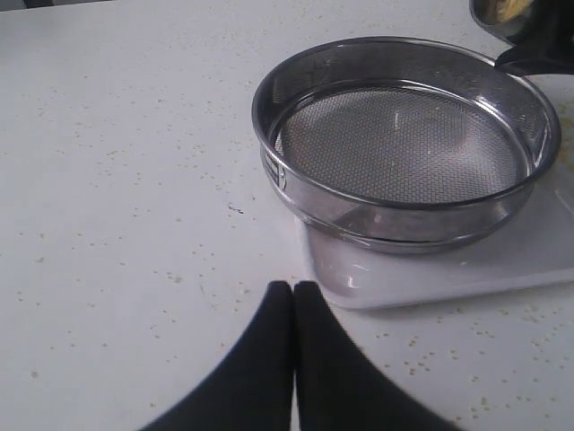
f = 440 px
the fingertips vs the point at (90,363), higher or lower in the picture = higher
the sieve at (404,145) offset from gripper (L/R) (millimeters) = right: 92
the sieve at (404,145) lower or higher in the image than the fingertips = higher
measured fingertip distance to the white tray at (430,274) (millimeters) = 182
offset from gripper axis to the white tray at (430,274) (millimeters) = right: 89 and down: 72
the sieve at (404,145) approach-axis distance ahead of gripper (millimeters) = 241
